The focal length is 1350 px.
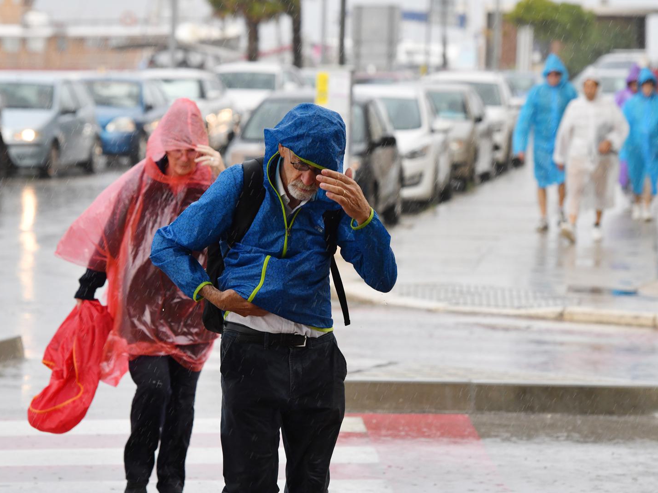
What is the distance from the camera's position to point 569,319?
33.8 ft

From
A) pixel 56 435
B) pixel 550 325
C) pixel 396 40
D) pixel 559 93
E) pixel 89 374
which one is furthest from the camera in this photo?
pixel 396 40

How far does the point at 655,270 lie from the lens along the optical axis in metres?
12.6

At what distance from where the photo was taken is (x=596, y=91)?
14.1 metres

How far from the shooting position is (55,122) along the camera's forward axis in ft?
69.6

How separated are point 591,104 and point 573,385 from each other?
23.8 feet

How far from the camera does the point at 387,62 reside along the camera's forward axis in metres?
37.6

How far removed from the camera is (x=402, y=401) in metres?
7.41

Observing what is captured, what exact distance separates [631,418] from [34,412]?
347cm

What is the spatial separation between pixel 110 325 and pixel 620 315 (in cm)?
554

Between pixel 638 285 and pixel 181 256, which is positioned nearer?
pixel 181 256

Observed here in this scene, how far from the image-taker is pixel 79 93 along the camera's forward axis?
22749mm

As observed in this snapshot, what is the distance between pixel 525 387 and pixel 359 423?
969mm

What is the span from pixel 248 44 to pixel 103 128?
3108 centimetres

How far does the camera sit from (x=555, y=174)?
15094 millimetres

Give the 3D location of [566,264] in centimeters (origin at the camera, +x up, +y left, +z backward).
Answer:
(-17, -228, -1295)

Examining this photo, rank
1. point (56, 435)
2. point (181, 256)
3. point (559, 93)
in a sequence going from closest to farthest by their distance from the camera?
point (181, 256), point (56, 435), point (559, 93)

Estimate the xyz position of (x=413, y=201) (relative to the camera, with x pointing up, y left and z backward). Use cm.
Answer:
(63, -119, -1911)

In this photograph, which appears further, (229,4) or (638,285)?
(229,4)

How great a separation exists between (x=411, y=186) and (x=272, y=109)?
2529 millimetres

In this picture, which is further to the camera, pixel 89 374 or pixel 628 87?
pixel 628 87

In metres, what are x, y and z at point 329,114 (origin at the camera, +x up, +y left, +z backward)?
(0.40, 0.00, -4.09)

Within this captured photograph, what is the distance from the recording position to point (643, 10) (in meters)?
78.2
